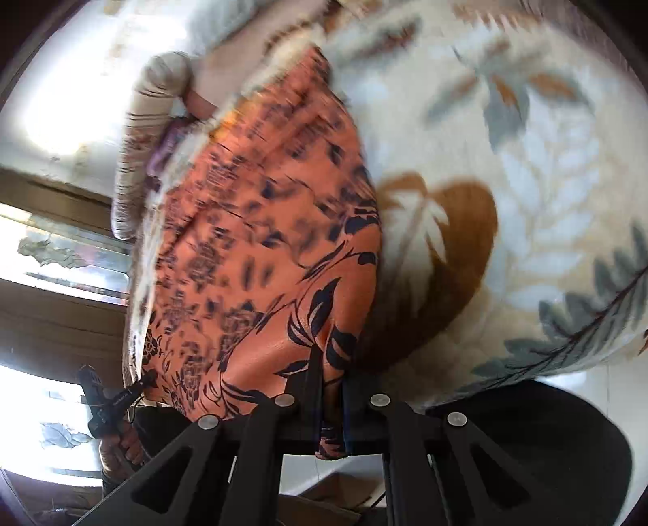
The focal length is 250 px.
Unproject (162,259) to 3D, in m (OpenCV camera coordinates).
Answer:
(-0.322, -0.050, 0.407)

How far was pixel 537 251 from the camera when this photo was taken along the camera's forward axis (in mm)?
95

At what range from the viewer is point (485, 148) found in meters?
0.119

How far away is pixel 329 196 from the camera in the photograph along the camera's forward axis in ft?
0.593

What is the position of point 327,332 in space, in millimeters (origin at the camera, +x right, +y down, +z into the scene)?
(0, 22, 112)

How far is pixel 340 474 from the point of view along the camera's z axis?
0.549 m

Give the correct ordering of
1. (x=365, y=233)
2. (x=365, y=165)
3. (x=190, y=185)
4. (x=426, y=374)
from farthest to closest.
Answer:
(x=190, y=185), (x=365, y=165), (x=365, y=233), (x=426, y=374)

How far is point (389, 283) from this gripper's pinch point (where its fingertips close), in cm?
5.5

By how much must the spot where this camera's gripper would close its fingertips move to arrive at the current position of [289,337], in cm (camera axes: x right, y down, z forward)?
(-2.3, -0.7, 1.1)

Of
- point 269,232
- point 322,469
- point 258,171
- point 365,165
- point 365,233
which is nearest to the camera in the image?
point 365,233

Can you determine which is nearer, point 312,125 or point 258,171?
point 312,125

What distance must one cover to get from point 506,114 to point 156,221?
0.791 meters

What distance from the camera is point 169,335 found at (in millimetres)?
327

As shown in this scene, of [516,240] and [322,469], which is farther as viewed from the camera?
[322,469]

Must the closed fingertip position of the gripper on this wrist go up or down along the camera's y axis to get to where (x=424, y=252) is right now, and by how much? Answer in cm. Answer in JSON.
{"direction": "up", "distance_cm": 5.5}

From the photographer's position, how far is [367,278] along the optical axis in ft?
0.389

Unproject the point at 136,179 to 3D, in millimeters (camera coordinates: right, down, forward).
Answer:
(-631, -350, 586)

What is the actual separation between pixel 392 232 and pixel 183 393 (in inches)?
11.70

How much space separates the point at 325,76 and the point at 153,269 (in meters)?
0.550

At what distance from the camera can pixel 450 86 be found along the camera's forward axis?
140mm

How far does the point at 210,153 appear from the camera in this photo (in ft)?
1.214

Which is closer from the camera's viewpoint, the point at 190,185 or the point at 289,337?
the point at 289,337

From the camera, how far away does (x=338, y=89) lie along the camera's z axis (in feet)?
0.762

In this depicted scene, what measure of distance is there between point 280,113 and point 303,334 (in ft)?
0.933

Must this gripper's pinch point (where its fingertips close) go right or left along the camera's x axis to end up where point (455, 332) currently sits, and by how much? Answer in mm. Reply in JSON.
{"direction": "right", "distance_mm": 66}

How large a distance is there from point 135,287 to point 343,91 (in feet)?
2.666

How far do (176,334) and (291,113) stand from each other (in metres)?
0.336
